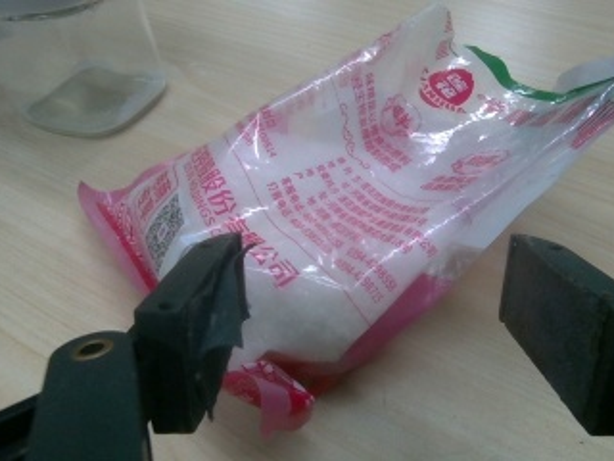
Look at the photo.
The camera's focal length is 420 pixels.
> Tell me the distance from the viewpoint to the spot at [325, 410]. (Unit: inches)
5.6 inches.
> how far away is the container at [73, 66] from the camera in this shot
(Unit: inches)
8.9 inches.
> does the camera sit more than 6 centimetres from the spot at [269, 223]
Yes.
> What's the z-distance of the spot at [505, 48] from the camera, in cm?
30.4 centimetres.
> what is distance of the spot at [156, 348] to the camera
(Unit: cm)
6.6 centimetres.
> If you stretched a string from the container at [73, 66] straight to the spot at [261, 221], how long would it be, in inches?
6.6 inches.
